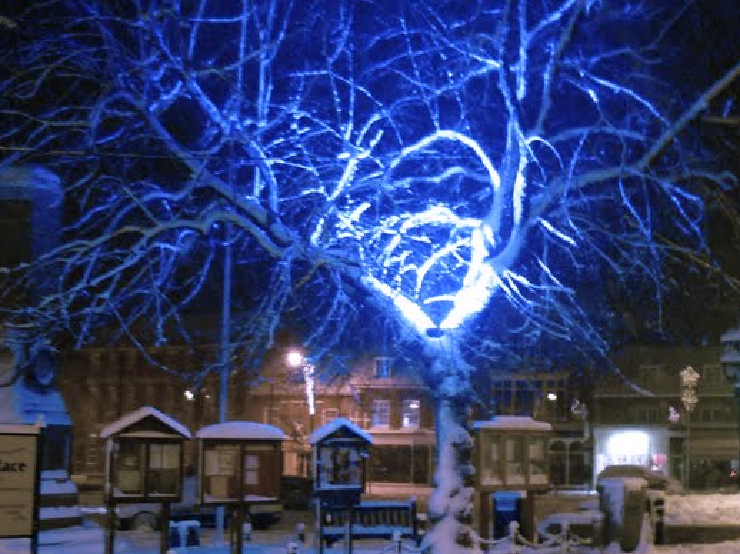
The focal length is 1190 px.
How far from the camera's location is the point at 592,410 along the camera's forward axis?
3027 inches

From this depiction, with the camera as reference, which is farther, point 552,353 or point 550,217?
point 552,353

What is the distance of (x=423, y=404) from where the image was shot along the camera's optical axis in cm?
7564

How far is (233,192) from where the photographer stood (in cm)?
2196

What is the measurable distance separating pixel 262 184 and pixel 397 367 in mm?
44962

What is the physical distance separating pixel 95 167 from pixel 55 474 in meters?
10.6

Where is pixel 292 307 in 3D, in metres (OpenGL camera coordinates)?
(-1.46, -0.59, -22.94)

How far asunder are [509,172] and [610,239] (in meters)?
3.19

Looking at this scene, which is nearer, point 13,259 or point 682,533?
point 682,533

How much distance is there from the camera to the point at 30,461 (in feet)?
58.2

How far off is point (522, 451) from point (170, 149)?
8.94 meters

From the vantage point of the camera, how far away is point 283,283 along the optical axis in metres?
23.2

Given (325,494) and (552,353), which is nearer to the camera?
(325,494)

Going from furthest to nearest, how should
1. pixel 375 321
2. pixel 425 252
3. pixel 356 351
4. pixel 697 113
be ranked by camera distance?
pixel 375 321, pixel 356 351, pixel 425 252, pixel 697 113

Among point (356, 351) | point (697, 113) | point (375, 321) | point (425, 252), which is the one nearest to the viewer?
point (697, 113)

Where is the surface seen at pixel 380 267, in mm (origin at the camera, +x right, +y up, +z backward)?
(222, 179, -23168)

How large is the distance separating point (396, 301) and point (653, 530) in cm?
759

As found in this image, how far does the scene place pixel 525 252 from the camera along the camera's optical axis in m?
29.1

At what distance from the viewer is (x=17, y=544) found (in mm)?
25995

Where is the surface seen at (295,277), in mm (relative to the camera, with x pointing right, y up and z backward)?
(-1848, -20, -30240)

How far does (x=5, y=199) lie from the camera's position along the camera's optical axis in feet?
104

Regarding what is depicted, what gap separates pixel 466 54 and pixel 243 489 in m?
8.77

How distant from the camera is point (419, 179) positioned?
72.2 ft
